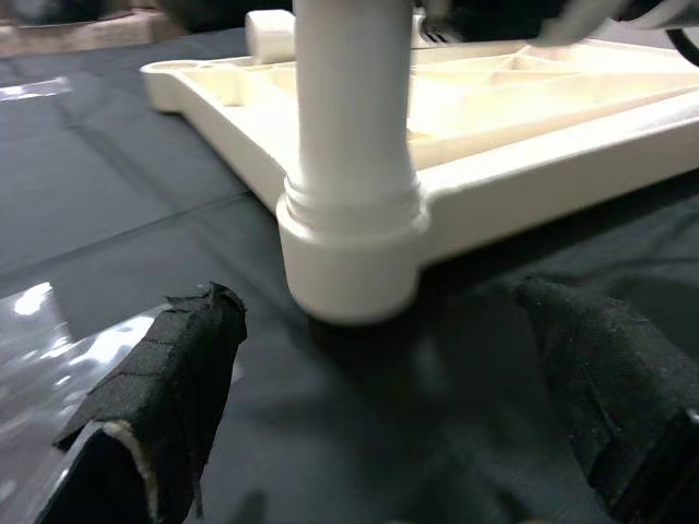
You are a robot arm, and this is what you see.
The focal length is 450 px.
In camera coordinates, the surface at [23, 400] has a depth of 15.0 centimetres.
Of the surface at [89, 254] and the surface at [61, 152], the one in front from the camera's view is the surface at [89, 254].
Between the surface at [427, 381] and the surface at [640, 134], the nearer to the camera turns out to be the surface at [427, 381].
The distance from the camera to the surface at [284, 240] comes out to 14.7 centimetres.
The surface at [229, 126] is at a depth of 23.7 centimetres.
